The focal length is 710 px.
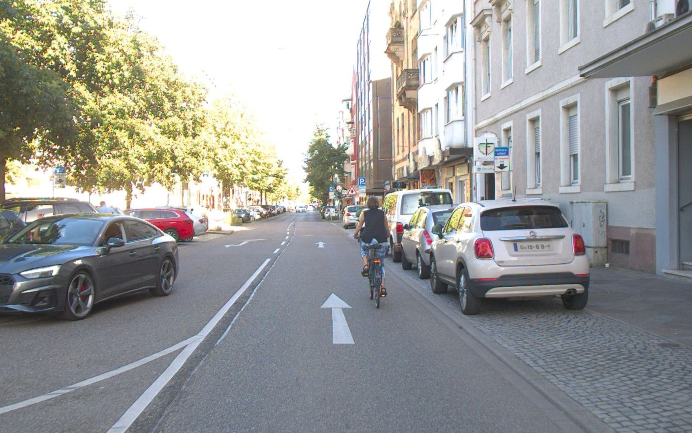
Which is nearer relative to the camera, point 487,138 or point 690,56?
point 690,56

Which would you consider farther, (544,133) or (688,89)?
(544,133)

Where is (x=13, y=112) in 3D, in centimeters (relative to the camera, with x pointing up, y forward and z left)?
(240, 1719, 809)

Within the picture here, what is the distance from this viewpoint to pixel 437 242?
41.9 ft

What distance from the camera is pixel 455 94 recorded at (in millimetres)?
31300

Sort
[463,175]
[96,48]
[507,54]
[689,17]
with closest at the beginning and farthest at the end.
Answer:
1. [689,17]
2. [96,48]
3. [507,54]
4. [463,175]

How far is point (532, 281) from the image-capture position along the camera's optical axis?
9.72 metres

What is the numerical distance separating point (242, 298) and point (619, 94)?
31.2 ft

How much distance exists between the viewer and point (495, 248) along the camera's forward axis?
9.92 meters

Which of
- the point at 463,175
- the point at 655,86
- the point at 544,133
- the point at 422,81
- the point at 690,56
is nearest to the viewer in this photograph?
the point at 690,56

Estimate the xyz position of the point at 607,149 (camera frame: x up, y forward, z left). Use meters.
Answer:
(1.43, 16.15, -5.87)

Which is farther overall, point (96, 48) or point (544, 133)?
point (96, 48)

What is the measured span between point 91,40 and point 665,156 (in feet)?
57.2

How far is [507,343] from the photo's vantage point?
8.05 meters

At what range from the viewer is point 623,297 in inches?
439

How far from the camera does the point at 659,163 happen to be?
13.7 meters

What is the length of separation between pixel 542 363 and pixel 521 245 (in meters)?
3.03

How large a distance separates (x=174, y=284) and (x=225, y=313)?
259 centimetres

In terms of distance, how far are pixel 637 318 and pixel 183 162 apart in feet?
103

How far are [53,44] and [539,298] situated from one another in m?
16.1

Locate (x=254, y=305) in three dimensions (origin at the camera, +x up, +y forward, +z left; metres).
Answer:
(-1.32, 11.06, 1.42)

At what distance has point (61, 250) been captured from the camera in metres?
9.67

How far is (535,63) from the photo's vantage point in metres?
21.1
